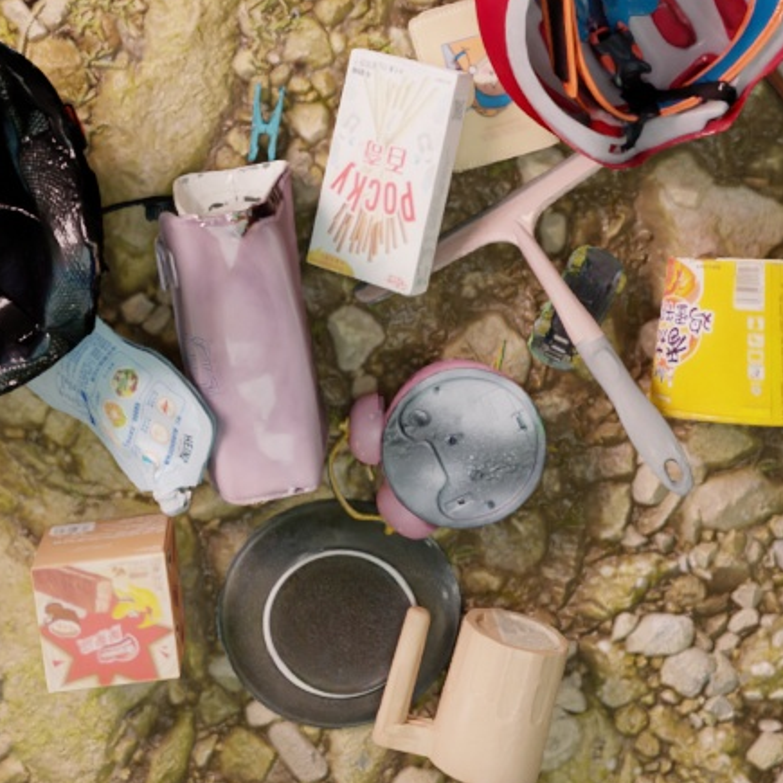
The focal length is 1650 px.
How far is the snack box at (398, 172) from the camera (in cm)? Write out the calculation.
Edge pixels: (412, 59), (364, 284)
True span: about 15.9 cm
Span in pixels = sqrt((412 - 364)^2 + (284 - 59)^2) = 230 px
Distance = focal length * true span / span in pixels = 1650 * 15.9 / 230 = 114.1 cm
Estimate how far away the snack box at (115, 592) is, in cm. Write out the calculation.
Edge pixels: (106, 520), (106, 687)
True span: about 11.8 cm
Span in pixels = 687 - 520 = 167 px
Distance = focal length * true span / span in pixels = 1650 * 11.8 / 167 = 116.6 cm
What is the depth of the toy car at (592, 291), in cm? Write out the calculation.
Edge pixels: (606, 250), (546, 365)
True span: about 9.3 cm
Span in pixels = sqrt((606 - 546)^2 + (365 - 250)^2) = 130 px
Distance = focal length * true span / span in pixels = 1650 * 9.3 / 130 = 118.0 cm
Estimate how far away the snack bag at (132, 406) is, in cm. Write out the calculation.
Edge pixels: (39, 374), (186, 509)
True span: about 13.3 cm
Span in pixels = sqrt((186 - 39)^2 + (509 - 374)^2) = 200 px
Distance = focal length * true span / span in pixels = 1650 * 13.3 / 200 = 109.7 cm
